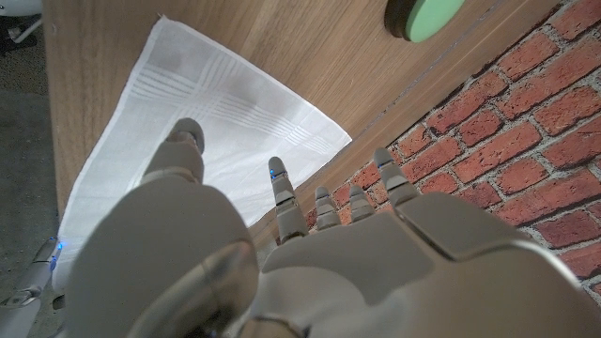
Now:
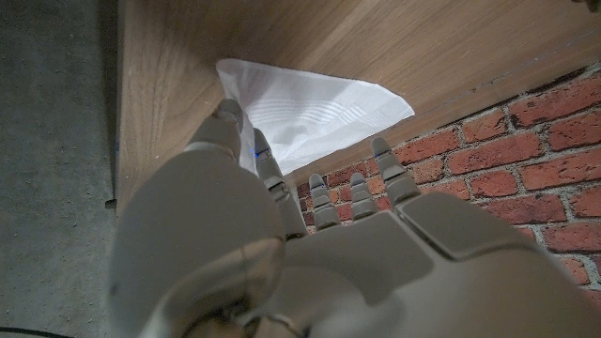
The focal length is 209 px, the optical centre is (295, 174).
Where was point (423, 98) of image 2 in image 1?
[344, 123]
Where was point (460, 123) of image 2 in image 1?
[396, 143]
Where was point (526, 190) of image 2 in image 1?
[463, 183]
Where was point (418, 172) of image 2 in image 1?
[377, 192]
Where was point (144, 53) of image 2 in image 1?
[72, 110]
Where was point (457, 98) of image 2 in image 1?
[376, 120]
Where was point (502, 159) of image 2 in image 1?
[437, 163]
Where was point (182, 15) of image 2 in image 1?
[100, 78]
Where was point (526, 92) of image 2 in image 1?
[433, 108]
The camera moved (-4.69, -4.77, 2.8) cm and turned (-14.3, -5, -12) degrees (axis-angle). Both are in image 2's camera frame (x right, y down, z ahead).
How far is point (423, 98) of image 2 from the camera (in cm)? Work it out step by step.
In image 1: (344, 123)
Lens distortion: small, but non-square pixels can throw off triangulation
Estimated depth ≈ 32.4 cm
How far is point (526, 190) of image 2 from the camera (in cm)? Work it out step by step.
In image 1: (463, 183)
Lens distortion: small
Without the rotation = (463, 183) rotated by (14.3, 5, 12) degrees = (495, 169)
Parallax in x = 495 - 526 = -31 px
Pixels from centre = 495 - 295 = 200 px
Depth = (focal length × move right - pixels from centre × move ahead) / parallax = (209 × (-4.69) - 200 × 2.8) / (-31) = (-980.21 - 560) / (-31) = -1540.21 / (-31) = 49.7 cm
